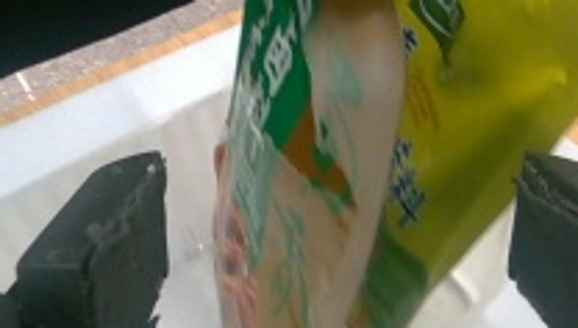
Query: how far apart pixel x=468, y=220 and pixel x=98, y=137
Options: 8.6 inches | 12.1 inches
Result: 12.1 inches
Query: Measure how far pixel x=387, y=109 and pixel x=179, y=1 are from each other.
Options: 54.3 inches | 129.2 inches | 35.2 inches | 83.8 inches
Result: 54.3 inches
Query: How much further away from here is pixel x=184, y=148 than pixel x=529, y=265?
Options: 8.1 inches | 4.1 inches | 2.1 inches
Result: 8.1 inches
Query: How far into the scene is pixel x=179, y=1, counting from the camera?
Options: 55.5 inches | 26.1 inches | 251.6 inches | 118.1 inches
Result: 55.5 inches
Query: Which is the more faraway one, pixel x=98, y=137 or pixel x=468, y=220?
Options: pixel x=98, y=137 | pixel x=468, y=220
Result: pixel x=98, y=137
Query: how far pixel x=529, y=265 from pixel x=184, y=148
Options: 8.9 inches | 2.0 inches | 4.2 inches
Result: 8.9 inches
